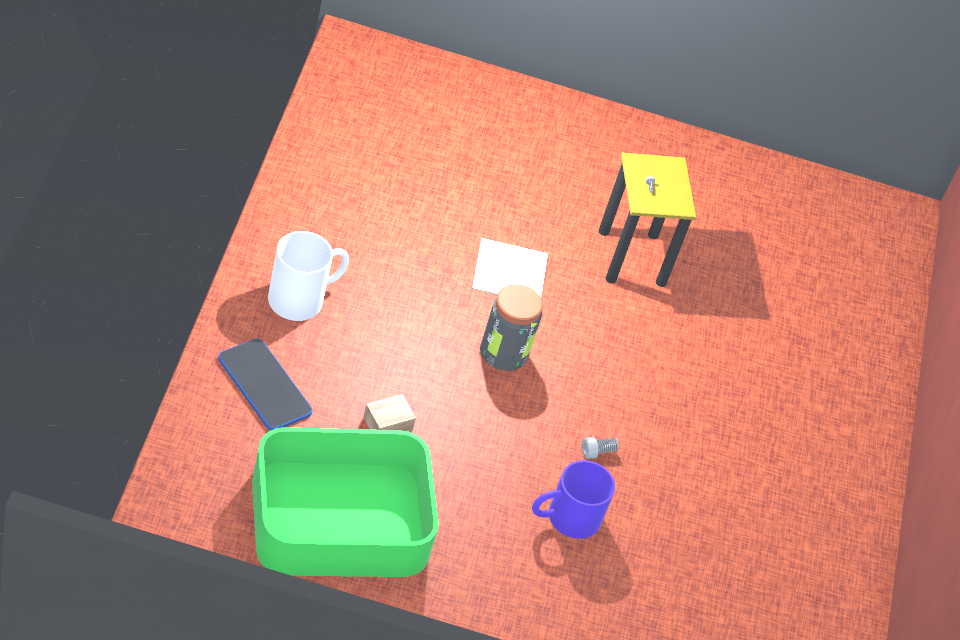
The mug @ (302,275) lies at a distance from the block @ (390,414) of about 0.24 m.
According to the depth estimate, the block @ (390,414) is 3.17 m from the camera.
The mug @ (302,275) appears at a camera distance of 3.21 m.
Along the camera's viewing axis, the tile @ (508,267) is 3.44 m out.
